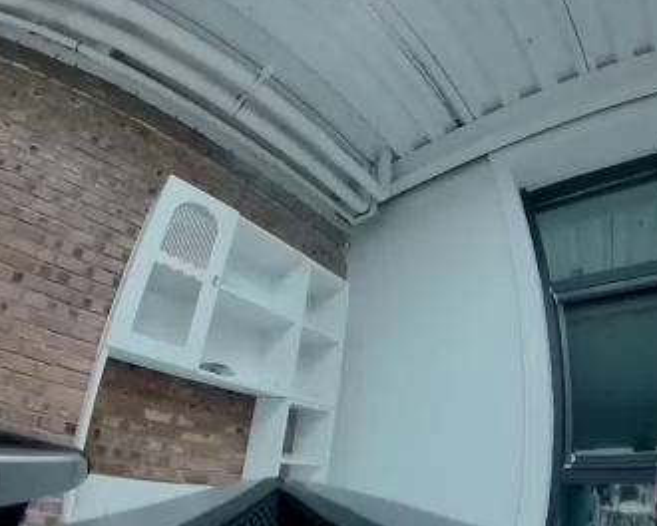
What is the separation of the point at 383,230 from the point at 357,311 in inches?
23.32

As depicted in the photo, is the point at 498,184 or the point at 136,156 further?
the point at 498,184

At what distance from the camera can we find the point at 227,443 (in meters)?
1.124

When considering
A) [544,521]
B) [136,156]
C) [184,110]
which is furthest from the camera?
[184,110]

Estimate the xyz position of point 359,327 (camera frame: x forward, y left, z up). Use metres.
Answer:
(1.802, -0.191, -0.386)

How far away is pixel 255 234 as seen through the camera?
1.270 metres

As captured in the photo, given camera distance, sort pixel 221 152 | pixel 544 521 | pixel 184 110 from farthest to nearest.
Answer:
pixel 221 152, pixel 184 110, pixel 544 521

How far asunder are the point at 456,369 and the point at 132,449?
1.430m

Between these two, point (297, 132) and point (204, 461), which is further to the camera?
point (297, 132)

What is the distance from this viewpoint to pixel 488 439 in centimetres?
104.4

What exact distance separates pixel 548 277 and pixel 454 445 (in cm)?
107.7

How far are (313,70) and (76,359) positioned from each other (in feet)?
5.969

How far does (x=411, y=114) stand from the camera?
6.084 ft

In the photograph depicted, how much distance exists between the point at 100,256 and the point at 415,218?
1.713 metres

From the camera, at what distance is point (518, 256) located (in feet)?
4.503

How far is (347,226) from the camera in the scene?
2286 millimetres

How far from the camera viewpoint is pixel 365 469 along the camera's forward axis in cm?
129.1

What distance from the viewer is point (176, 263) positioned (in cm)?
91.8

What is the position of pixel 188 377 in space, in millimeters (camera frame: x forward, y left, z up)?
(970, 514, -404)

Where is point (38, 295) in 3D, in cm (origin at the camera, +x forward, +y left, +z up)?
(78.9, 100.8, -5.8)

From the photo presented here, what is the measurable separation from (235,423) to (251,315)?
0.509 meters

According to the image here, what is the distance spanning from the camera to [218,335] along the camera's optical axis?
1202 millimetres

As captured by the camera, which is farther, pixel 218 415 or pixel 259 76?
pixel 259 76
